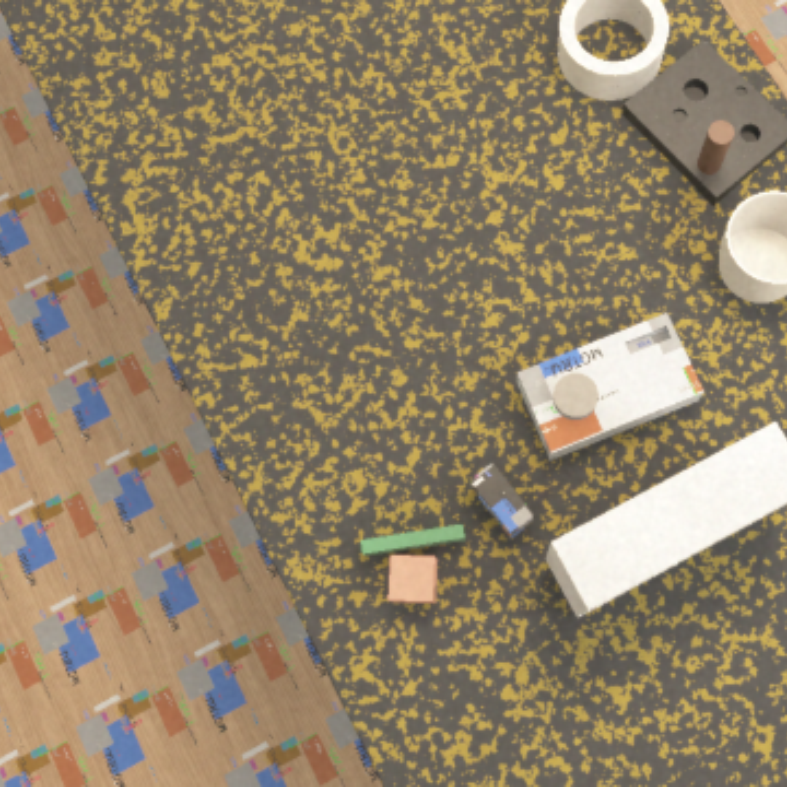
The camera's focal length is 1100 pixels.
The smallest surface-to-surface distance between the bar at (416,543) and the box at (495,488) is 27 mm.
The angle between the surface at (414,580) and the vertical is 90°.
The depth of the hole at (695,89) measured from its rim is 16 mm.
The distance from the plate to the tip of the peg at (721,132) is 63 mm.
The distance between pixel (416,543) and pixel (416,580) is 37 mm.
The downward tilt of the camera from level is 75°.
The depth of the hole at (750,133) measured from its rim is 16 mm.
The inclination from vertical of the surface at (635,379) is 90°.
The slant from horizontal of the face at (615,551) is 0°.
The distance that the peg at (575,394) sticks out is 13 mm.
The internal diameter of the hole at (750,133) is 19 mm.
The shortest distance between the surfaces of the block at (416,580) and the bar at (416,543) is 7 mm.
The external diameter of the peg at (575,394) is 39 mm.
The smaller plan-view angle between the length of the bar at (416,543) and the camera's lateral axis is 8°.
